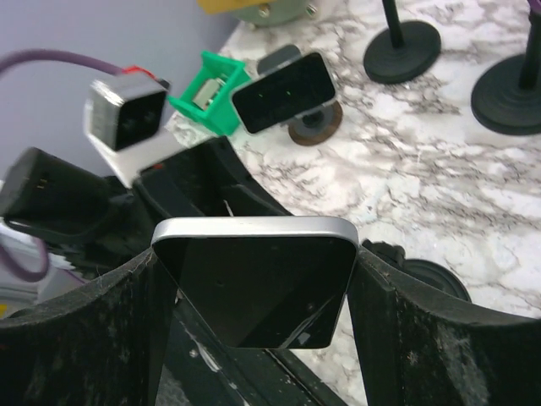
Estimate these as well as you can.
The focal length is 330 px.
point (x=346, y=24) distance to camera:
596 mm
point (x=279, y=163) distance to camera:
546 mm
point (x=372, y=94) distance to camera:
508 mm
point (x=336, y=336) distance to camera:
400 mm
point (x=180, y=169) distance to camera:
235 mm
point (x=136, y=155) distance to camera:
228 mm
